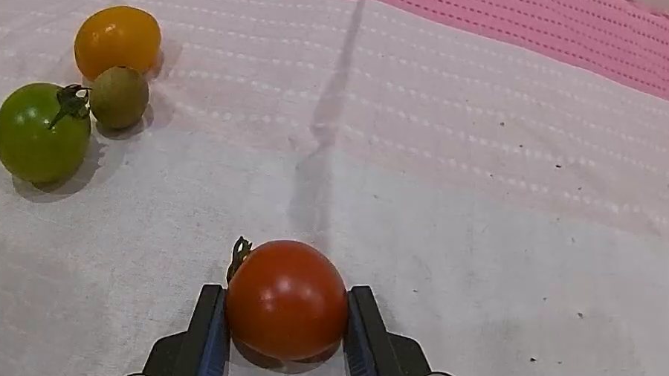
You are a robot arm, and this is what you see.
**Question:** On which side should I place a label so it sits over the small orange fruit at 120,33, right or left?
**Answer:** left

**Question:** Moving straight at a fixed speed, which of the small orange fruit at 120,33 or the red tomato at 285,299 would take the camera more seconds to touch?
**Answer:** the small orange fruit

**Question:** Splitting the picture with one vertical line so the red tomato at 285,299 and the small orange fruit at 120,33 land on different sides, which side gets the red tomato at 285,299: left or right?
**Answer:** right

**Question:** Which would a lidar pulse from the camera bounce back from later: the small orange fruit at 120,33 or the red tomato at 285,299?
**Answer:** the small orange fruit

